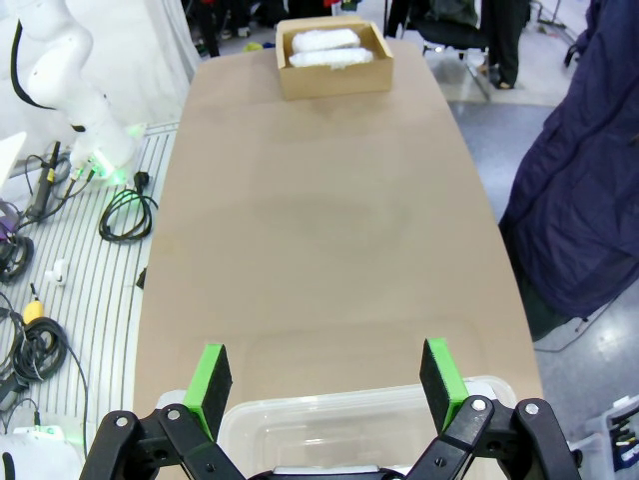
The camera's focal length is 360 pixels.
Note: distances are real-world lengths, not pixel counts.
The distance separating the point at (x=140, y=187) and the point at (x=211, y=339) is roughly 502 mm.
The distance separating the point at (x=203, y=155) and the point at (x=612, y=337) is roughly 1863 mm.
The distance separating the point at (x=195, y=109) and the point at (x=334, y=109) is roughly 328 mm.
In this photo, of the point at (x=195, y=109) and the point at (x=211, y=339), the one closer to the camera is the point at (x=211, y=339).
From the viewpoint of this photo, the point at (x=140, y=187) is 811 mm away.
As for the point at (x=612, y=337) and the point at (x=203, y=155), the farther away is the point at (x=612, y=337).
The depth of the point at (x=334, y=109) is 737 mm.
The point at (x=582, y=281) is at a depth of 537 mm.
